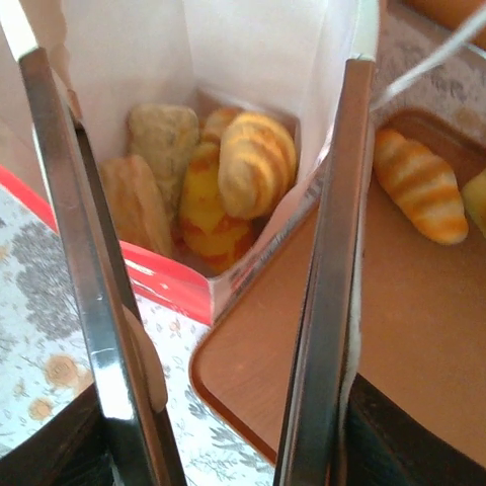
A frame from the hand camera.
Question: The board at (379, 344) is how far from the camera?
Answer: The board at (379, 344) sits about 36.5cm away.

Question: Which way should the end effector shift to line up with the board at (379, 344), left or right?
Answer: Right, that's it.

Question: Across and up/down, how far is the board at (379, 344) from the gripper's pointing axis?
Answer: Move the gripper 14.7cm right and 17.4cm down.

